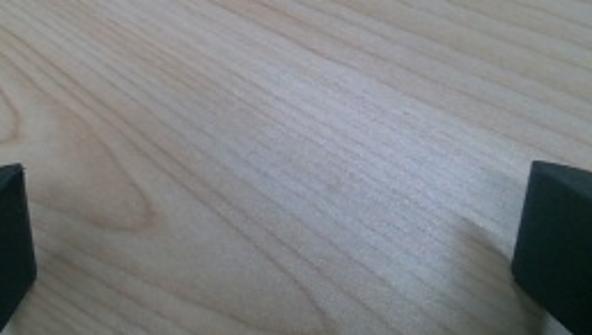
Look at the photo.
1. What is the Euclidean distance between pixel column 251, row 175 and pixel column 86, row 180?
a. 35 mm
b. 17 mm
a.
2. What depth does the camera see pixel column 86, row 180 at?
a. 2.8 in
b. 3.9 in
b.
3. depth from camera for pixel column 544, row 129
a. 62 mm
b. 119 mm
b.
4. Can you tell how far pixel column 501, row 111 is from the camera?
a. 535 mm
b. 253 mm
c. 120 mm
c.
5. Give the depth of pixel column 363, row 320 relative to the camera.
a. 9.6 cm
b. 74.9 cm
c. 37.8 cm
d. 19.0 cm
a.
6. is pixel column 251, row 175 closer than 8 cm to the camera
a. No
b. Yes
a.
